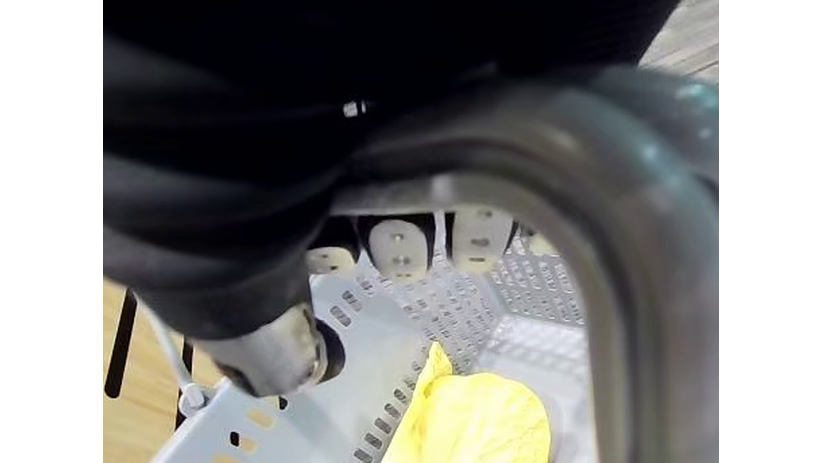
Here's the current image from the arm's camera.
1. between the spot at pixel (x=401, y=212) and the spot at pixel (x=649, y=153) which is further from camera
the spot at pixel (x=401, y=212)
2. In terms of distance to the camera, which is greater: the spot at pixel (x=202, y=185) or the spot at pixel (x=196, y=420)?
the spot at pixel (x=196, y=420)
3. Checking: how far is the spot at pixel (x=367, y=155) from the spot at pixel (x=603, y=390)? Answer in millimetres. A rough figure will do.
54 millimeters
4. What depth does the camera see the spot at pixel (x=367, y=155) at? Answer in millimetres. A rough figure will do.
67 millimeters
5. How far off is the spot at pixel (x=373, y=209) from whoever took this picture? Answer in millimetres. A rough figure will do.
77 millimeters
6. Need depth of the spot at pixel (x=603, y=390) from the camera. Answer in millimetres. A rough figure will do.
65 millimeters
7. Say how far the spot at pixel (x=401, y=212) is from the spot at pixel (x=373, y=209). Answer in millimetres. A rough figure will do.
5 millimeters
